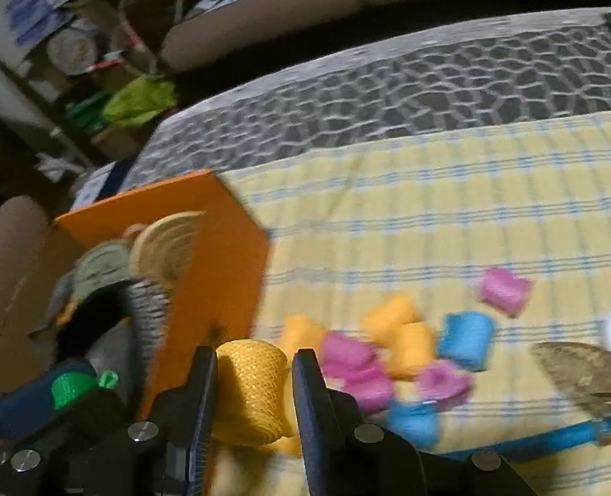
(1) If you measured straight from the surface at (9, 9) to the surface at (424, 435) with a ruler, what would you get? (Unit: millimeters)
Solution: 2072
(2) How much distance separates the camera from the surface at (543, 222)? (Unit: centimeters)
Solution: 24.2
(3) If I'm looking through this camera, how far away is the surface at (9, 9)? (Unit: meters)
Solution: 1.159
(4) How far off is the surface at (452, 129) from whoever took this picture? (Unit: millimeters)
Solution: 330
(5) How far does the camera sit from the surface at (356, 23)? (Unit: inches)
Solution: 32.6
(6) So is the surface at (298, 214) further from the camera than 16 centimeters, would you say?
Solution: Yes
